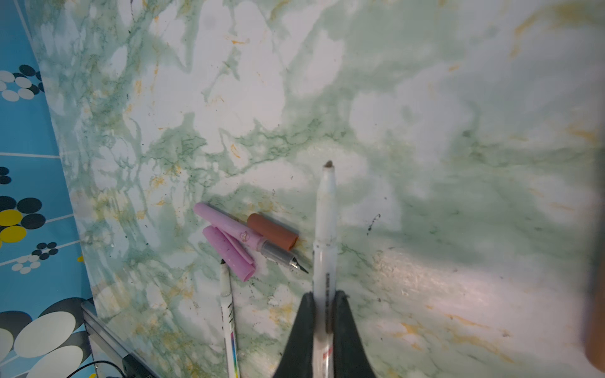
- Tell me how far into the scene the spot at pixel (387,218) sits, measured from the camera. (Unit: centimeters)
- Approx. 12.0 centimeters
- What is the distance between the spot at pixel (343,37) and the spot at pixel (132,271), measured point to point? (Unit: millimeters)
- Approx. 392 millimeters
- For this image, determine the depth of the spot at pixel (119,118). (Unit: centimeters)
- Approx. 24.6 centimeters
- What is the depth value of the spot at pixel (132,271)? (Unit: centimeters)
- Approx. 30.4 centimeters
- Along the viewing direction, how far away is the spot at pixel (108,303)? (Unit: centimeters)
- Approx. 37.9 centimeters
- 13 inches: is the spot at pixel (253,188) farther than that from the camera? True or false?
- False
